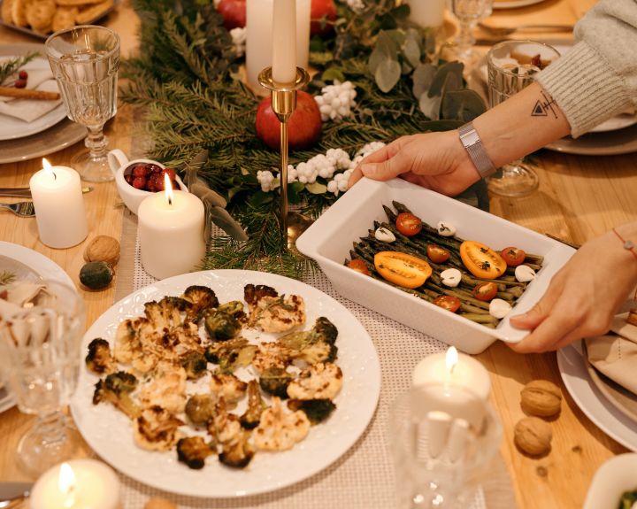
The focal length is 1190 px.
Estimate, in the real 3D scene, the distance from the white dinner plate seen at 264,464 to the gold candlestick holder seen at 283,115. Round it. ~1 foot
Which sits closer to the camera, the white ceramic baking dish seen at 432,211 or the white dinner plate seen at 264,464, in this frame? It's the white dinner plate.
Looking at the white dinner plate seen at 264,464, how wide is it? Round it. 1 foot, roughly.
